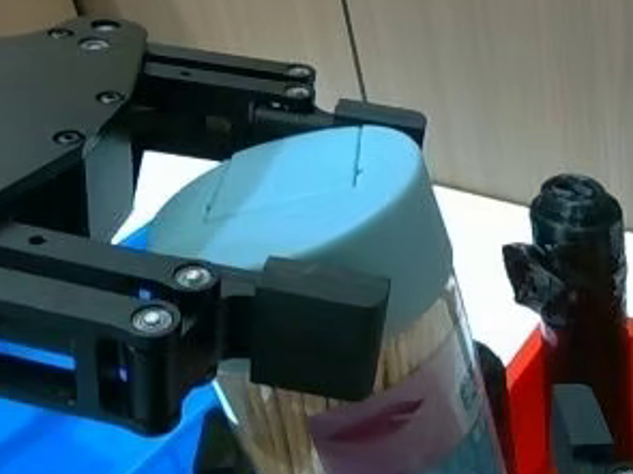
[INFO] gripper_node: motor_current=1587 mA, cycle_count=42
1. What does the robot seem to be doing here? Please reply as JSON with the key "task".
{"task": "gripping a container by its lid, perhaps to pick it up or put it down"}
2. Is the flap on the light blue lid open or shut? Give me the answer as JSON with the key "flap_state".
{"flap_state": "shut"}
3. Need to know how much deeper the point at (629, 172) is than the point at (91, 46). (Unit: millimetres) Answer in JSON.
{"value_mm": 397}
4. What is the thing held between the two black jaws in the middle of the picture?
A container of toothpicks
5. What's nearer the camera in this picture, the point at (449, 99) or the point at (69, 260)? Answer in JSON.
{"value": "point at (69, 260)"}
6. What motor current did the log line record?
The log line recorded a motor current of 1587 mA.
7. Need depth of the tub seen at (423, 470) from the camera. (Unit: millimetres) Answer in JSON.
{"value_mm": 160}
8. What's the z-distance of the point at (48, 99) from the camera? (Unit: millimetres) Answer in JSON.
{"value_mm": 152}
